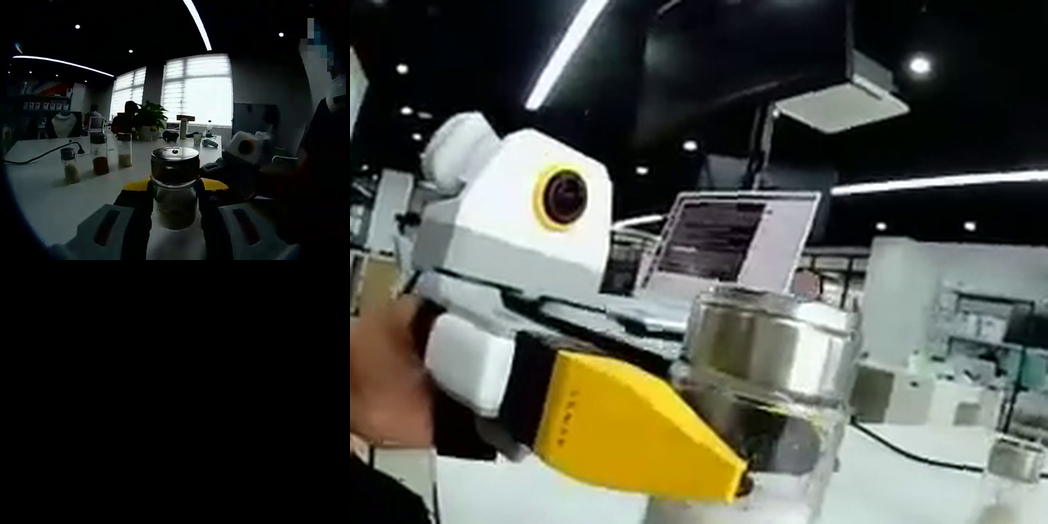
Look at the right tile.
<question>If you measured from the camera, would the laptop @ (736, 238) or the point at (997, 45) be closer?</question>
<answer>The laptop @ (736, 238).</answer>
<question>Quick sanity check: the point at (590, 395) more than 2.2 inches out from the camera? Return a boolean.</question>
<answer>true</answer>
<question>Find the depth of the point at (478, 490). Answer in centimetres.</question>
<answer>I'd estimate 25.4 centimetres.</answer>
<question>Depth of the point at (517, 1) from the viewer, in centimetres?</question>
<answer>Roughly 334.7 centimetres.</answer>
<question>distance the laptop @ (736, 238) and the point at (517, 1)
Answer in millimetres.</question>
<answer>~3538 millimetres</answer>
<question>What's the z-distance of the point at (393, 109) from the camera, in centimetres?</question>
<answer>It's roughly 523.6 centimetres from the lens.</answer>
